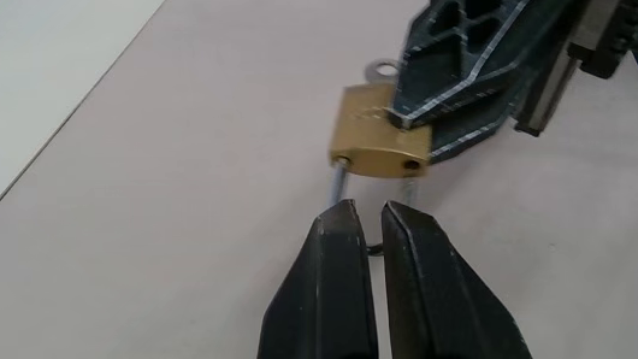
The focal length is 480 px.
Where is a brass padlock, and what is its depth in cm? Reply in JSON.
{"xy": [372, 148], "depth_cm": 10.2}
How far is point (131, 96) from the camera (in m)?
0.278
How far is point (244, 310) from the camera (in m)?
0.191
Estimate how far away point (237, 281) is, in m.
0.200
